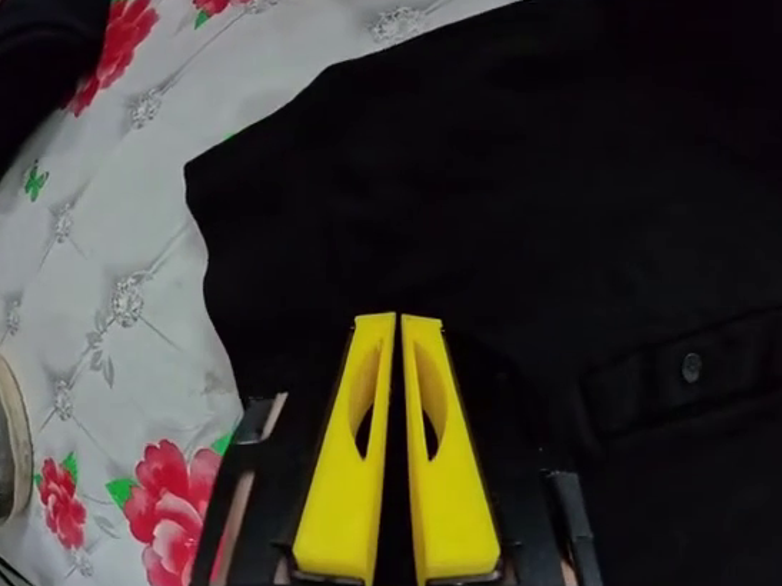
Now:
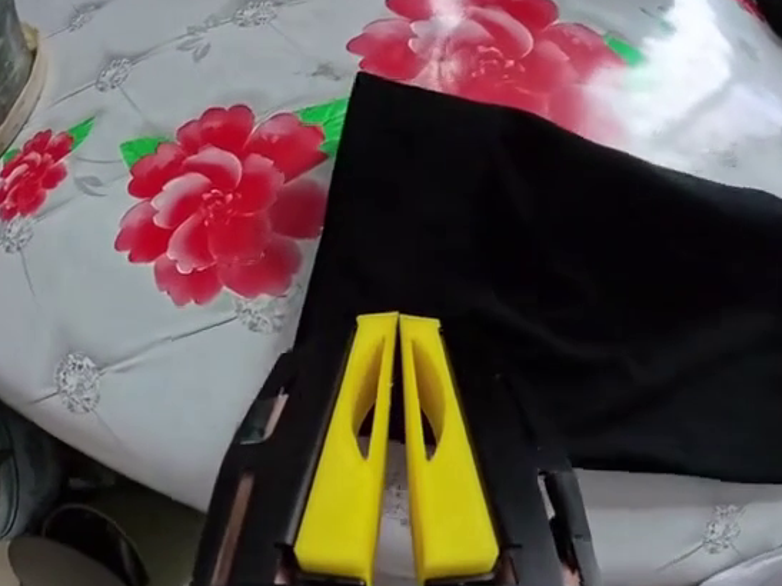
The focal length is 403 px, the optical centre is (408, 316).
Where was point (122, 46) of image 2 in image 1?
[54, 362]
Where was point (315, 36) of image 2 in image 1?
[187, 325]
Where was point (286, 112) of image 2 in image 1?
[204, 448]
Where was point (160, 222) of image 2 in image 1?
[169, 567]
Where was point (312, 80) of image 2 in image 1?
[208, 400]
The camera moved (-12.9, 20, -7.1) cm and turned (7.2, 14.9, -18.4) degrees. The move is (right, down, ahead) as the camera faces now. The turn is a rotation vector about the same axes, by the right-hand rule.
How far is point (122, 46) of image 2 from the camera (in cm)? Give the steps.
In image 1: (54, 362)
Lens distortion: too large to triangulate
Depth ~ 26.2 cm
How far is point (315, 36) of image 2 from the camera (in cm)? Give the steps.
In image 1: (187, 325)
Lens distortion: too large to triangulate
Depth ~ 27.2 cm
